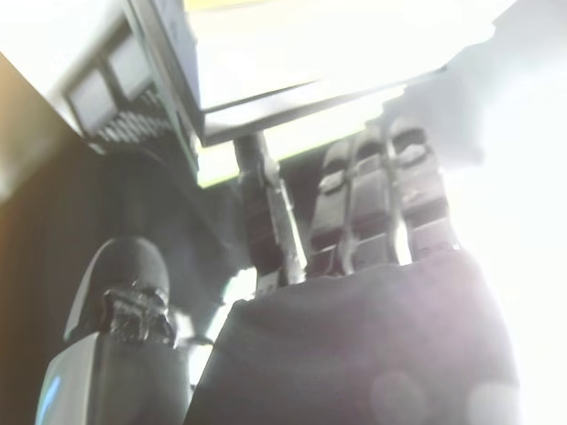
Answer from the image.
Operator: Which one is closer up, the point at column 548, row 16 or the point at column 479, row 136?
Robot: point at column 548, row 16
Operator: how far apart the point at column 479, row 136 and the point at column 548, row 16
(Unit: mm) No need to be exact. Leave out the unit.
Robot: 92
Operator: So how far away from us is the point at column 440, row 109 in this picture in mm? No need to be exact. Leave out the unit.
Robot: 280
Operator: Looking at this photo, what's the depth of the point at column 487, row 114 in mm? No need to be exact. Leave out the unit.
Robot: 242
